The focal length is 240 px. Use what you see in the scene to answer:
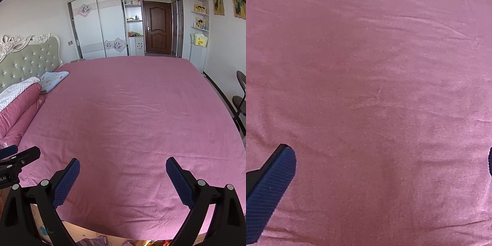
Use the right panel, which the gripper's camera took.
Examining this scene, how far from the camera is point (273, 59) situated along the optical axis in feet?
1.903

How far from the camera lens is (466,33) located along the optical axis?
670 millimetres

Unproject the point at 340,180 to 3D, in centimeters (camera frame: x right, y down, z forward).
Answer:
(-5.8, 11.5, 46.4)

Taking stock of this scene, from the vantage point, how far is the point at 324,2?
0.680 meters

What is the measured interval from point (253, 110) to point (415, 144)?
0.373m

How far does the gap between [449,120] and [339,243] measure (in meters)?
0.359

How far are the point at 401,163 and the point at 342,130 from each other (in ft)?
0.458

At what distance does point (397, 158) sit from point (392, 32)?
14.20 inches

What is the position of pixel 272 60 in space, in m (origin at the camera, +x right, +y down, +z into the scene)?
(-0.256, -0.153, 0.579)

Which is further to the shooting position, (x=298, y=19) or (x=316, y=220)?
(x=298, y=19)

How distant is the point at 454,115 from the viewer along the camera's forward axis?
0.544 m

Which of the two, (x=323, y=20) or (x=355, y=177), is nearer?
(x=355, y=177)

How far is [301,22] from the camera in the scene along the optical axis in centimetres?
63.8

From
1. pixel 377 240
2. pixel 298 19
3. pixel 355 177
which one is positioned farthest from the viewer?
pixel 298 19

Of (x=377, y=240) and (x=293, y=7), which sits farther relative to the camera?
(x=293, y=7)

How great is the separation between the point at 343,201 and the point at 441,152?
23.0cm

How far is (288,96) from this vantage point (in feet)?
1.770

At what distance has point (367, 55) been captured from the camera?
23.66 inches

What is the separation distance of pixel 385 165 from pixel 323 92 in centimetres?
21.8

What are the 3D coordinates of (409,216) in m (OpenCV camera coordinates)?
(0.073, 0.183, 0.439)

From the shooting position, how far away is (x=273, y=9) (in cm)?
65.5

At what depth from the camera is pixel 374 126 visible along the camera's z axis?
20.50 inches

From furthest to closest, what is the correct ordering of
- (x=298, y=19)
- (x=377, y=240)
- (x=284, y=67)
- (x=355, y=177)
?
(x=298, y=19)
(x=284, y=67)
(x=355, y=177)
(x=377, y=240)
